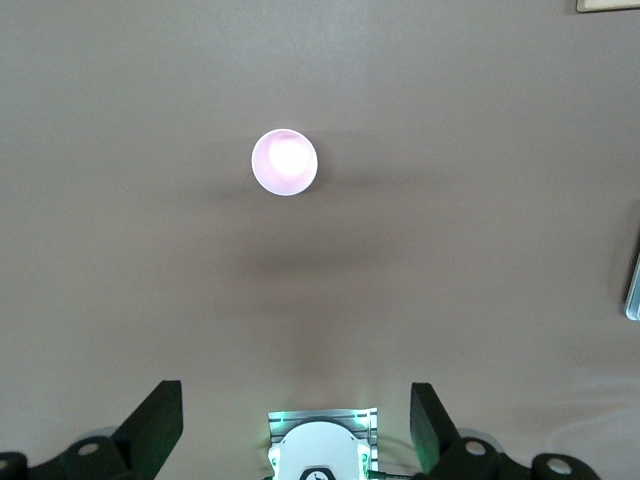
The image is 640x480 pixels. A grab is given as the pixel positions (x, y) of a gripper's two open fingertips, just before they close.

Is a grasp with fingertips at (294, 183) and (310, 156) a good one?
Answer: No

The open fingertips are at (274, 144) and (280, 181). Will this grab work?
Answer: No

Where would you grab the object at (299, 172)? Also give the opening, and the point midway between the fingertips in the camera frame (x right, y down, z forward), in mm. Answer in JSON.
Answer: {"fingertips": [[250, 162], [319, 174]], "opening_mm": 88, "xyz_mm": [-47, -95, 488]}

